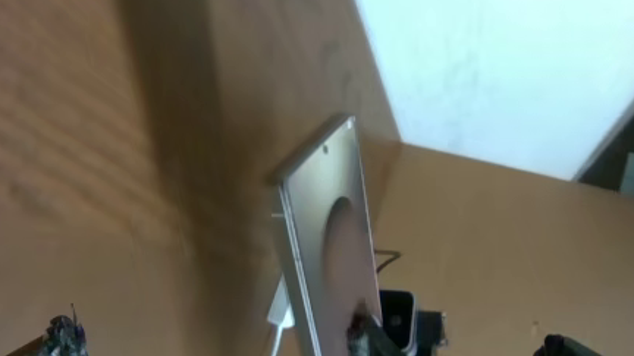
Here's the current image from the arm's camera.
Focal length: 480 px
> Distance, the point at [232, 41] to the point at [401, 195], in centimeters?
Somewhere around 73 centimeters.
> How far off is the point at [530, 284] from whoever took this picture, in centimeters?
The depth is 92 centimeters.
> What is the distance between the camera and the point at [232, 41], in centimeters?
I'd estimate 39 centimeters.
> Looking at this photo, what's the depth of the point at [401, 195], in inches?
It's roughly 42 inches from the lens.
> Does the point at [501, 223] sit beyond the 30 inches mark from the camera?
Yes.
